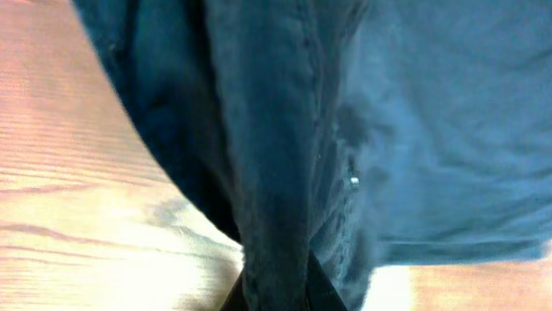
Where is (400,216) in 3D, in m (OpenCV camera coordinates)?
(0.137, 0.067, 0.352)

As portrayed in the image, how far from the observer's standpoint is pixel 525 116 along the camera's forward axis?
0.32 m

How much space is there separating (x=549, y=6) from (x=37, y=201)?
1.853 feet

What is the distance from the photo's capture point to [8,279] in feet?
1.22

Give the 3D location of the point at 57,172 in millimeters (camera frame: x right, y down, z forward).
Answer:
(-233, 18, 347)

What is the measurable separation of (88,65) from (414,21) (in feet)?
1.07

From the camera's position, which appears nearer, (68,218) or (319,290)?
(319,290)

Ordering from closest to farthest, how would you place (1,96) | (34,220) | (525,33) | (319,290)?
(319,290)
(525,33)
(1,96)
(34,220)

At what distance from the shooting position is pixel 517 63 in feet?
1.03

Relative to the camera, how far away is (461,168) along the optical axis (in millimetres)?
335

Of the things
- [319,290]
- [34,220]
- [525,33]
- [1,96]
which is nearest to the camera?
[319,290]

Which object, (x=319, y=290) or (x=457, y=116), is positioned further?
(x=457, y=116)

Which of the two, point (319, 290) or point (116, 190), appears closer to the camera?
point (319, 290)

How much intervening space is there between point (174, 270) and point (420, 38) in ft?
1.19

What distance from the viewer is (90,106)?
332 mm

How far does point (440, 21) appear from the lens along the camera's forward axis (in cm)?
30.8

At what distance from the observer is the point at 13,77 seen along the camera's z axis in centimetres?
32.7

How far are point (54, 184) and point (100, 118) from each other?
9.2 cm

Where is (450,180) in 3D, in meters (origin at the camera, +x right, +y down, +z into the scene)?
(0.188, 0.027, 0.339)

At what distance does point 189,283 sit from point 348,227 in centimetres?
19.2

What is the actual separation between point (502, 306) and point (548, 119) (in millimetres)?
223

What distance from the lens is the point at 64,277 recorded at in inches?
14.63

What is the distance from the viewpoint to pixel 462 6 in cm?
30.4
